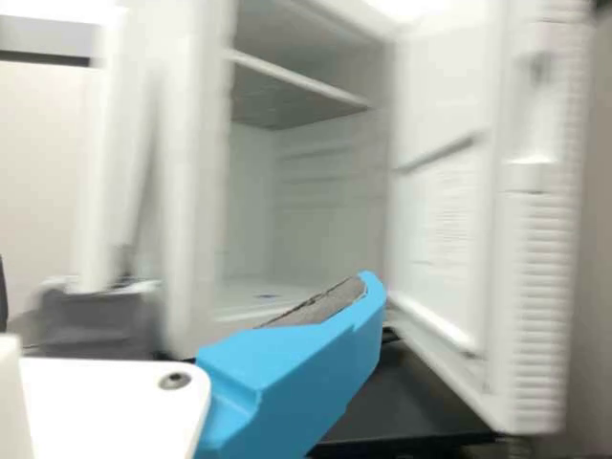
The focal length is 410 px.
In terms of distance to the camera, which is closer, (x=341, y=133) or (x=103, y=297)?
(x=103, y=297)

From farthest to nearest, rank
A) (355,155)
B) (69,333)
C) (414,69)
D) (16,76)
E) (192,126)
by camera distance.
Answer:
(16,76) → (355,155) → (414,69) → (192,126) → (69,333)

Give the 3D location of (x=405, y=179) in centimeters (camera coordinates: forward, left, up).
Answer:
(53.6, -12.3, 6.4)

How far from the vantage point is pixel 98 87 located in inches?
14.89

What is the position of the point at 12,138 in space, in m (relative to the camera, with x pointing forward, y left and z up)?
(0.947, 0.667, 0.205)

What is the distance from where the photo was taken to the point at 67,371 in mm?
67

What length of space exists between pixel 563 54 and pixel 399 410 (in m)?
0.320

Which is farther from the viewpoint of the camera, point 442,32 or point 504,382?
point 442,32

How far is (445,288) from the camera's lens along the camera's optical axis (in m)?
0.408

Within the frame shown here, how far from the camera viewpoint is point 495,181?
0.314m

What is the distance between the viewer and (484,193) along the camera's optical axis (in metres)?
0.333

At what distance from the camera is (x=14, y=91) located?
94.2 centimetres

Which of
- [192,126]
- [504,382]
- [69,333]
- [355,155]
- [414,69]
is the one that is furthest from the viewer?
[355,155]

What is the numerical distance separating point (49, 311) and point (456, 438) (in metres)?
0.358

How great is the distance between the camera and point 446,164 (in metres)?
0.420

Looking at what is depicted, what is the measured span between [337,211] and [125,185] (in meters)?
0.327

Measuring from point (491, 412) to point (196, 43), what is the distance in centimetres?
40.6

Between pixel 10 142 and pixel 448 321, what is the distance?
101.4 cm

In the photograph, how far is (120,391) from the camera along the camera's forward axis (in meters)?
0.064

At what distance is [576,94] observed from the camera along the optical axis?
276mm

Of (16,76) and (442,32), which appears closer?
(442,32)

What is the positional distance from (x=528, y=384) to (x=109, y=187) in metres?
0.375

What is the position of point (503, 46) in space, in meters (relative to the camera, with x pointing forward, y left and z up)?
(0.317, -0.145, 0.138)
